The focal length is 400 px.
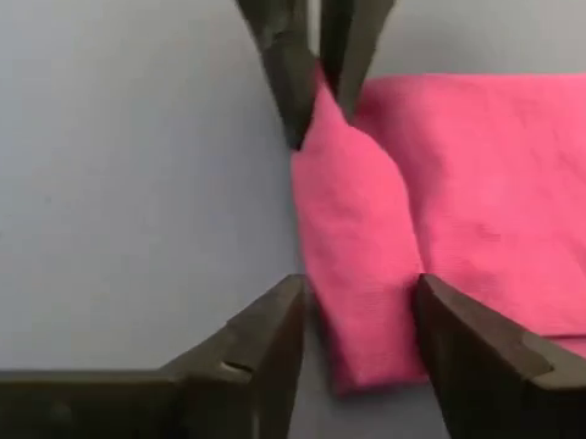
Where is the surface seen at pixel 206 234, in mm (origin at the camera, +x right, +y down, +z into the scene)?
(-27, 5, 129)

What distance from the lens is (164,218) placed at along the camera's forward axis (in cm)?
13.2

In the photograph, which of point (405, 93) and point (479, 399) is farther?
point (405, 93)

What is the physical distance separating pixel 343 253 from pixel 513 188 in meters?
0.07

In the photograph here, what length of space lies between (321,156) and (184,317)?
6.1 centimetres

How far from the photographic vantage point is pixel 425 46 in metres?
0.17

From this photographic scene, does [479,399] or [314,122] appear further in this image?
[314,122]

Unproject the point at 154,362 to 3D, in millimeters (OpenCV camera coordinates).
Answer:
(-36, 38, 107)

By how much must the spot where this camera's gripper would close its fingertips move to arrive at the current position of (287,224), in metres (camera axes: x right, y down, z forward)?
(-0.021, -0.017, 0.023)

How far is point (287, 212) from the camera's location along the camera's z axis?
5.22 inches

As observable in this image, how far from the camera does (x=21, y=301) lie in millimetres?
117

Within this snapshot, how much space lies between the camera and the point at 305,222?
0.11 metres

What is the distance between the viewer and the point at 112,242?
0.13 meters

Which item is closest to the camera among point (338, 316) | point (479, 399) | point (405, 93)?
point (479, 399)

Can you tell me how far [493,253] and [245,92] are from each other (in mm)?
110

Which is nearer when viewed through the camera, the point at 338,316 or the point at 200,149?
the point at 338,316

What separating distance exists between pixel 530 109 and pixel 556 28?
0.07 meters

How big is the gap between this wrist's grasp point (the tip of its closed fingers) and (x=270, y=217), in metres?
0.04

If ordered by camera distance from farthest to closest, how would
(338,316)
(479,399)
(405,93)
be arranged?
1. (405,93)
2. (338,316)
3. (479,399)

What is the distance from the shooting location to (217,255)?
12.5 centimetres

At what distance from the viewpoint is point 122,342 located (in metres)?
0.11

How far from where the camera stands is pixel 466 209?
0.12 metres

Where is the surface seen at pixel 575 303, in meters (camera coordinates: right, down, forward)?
(0.080, 0.024, 0.105)

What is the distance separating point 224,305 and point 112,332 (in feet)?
0.10

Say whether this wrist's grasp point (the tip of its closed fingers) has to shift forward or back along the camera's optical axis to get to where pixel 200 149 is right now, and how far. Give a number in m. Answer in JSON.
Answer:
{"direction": "forward", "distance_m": 0.039}

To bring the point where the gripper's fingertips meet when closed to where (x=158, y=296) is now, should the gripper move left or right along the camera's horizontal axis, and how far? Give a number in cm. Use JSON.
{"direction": "left", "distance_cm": 5.8}

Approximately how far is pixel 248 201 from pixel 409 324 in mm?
66
